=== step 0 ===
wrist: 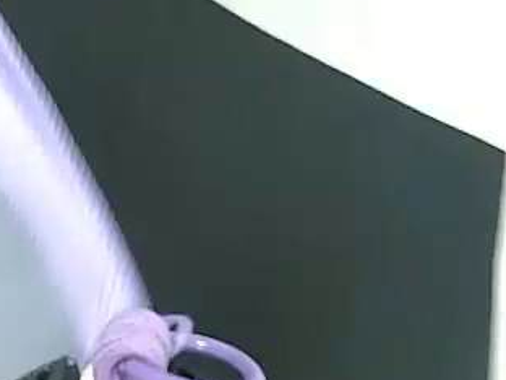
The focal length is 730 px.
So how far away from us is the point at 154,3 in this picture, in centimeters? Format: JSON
{"answer_cm": 37.1}
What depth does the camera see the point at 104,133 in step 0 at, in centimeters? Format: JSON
{"answer_cm": 33.9}
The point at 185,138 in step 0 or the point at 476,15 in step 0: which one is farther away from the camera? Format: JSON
{"answer": "point at 476,15 in step 0"}
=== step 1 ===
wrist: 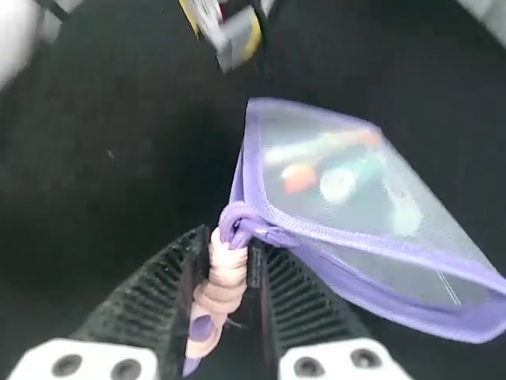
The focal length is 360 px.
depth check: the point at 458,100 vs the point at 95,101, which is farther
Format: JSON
{"answer": "point at 458,100"}
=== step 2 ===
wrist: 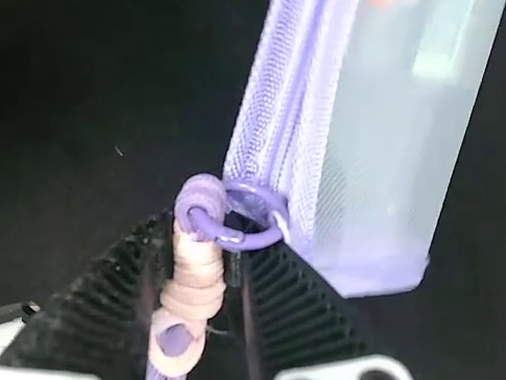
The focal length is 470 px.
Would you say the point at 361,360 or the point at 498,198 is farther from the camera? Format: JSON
{"answer": "point at 498,198"}
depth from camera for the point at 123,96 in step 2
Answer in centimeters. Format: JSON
{"answer_cm": 21.1}
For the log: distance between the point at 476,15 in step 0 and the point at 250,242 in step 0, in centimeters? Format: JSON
{"answer_cm": 28.2}
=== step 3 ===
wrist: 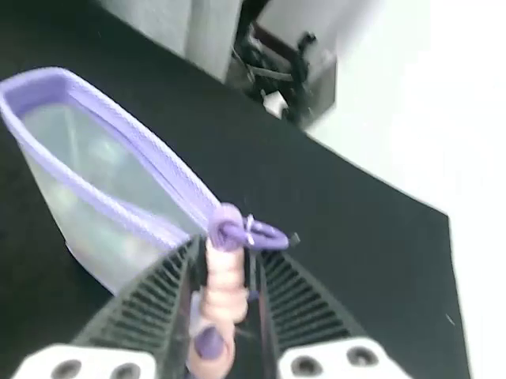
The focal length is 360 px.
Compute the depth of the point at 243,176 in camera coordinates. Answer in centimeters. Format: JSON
{"answer_cm": 40.5}
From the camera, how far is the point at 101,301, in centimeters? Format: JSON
{"answer_cm": 29.1}
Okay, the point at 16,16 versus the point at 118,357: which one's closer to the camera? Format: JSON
{"answer": "point at 118,357"}
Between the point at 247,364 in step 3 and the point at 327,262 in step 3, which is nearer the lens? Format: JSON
{"answer": "point at 247,364 in step 3"}
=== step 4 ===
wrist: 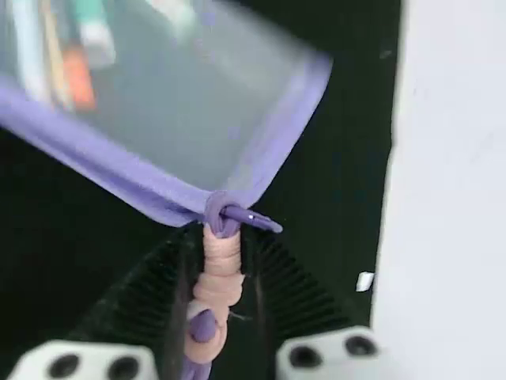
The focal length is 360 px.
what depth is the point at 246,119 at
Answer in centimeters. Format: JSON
{"answer_cm": 21.5}
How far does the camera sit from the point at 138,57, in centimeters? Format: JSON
{"answer_cm": 18.7}
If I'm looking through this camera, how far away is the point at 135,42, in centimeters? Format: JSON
{"answer_cm": 18.6}
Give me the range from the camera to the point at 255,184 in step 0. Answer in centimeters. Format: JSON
{"answer_cm": 38.3}
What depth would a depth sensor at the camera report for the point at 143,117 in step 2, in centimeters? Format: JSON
{"answer_cm": 21.5}
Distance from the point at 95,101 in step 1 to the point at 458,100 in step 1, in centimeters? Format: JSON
{"answer_cm": 34.4}
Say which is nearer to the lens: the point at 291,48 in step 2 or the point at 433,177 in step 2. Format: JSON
{"answer": "point at 291,48 in step 2"}
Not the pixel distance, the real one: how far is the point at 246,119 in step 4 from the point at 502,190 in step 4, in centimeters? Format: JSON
{"answer_cm": 34.7}
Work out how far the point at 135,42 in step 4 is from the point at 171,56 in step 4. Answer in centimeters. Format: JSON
{"answer_cm": 1.9}
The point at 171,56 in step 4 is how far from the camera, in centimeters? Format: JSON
{"answer_cm": 19.6}
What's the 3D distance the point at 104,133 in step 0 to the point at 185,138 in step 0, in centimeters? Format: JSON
{"answer_cm": 4.4}
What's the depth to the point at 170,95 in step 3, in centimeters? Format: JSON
{"answer_cm": 40.6}
